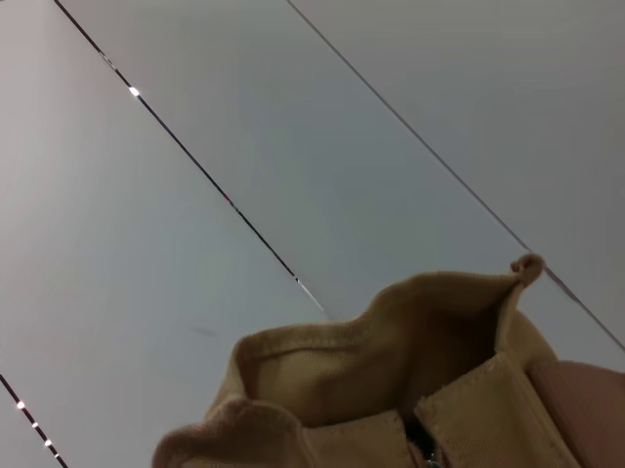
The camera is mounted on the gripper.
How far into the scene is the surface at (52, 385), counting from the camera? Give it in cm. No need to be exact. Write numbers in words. Seventy-six centimetres.
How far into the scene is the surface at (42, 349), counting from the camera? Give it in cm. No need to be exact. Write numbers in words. Seventy-eight centimetres.
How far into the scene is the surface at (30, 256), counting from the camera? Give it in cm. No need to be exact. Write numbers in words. Eighty-one centimetres.
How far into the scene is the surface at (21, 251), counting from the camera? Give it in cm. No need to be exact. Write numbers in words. Eighty-one centimetres.
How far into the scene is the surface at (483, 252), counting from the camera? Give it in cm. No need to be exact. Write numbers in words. Sixty-five centimetres.
